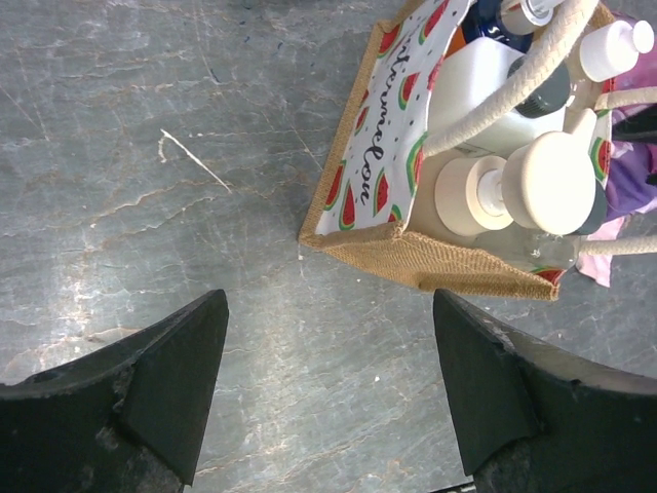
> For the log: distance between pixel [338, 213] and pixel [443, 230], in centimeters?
10.7 cm
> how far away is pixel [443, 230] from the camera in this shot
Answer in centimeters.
23.8 cm
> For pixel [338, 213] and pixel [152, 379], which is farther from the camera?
pixel [338, 213]
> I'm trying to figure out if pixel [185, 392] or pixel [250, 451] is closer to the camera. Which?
pixel [185, 392]
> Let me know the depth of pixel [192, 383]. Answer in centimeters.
11.1 cm
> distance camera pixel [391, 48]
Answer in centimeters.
33.9 cm
